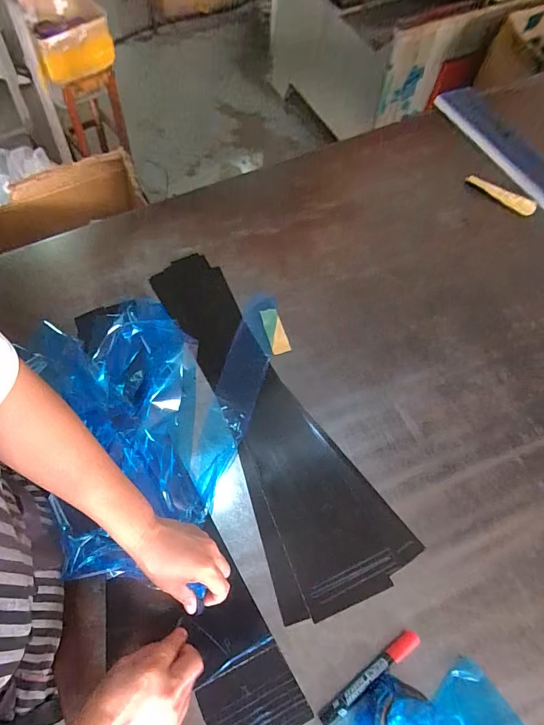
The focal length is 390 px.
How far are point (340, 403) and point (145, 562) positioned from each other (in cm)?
34.6

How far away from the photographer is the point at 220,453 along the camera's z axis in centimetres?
49.9

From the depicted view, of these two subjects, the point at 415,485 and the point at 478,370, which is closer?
the point at 415,485

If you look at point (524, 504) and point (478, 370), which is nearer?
point (524, 504)

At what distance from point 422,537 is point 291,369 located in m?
0.287

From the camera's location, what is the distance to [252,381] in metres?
0.580

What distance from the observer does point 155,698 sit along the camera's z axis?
0.872ft

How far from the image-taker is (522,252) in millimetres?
782

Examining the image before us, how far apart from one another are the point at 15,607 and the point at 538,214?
3.096 ft

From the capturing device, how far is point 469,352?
0.647 metres

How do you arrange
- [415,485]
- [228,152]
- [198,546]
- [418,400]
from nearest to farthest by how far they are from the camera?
[198,546] < [415,485] < [418,400] < [228,152]

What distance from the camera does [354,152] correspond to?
2.949ft

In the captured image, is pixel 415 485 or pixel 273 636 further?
pixel 415 485

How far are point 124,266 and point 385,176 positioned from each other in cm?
50.2

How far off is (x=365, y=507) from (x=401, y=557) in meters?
0.071

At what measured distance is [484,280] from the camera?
2.412 feet

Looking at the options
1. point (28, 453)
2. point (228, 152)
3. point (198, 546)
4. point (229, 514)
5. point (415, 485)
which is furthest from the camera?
point (228, 152)

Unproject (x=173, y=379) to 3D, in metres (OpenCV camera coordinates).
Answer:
(-0.147, 0.033, 0.562)

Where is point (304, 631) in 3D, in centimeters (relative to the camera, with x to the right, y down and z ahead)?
(3.9, 30.6, 39.0)

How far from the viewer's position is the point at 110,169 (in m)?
1.124

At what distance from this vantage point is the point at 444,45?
1766mm

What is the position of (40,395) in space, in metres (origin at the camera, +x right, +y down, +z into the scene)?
(-0.206, 0.031, 0.319)

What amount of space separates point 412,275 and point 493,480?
1.141ft
